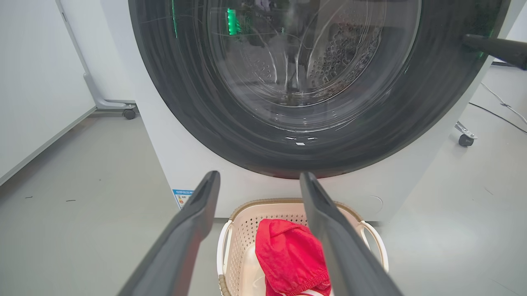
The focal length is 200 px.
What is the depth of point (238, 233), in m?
0.430
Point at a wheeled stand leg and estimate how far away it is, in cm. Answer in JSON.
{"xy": [129, 112], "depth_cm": 110.8}
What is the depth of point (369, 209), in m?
0.523
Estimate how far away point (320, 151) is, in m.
0.371
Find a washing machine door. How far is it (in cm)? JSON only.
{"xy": [288, 158], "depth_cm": 38.0}
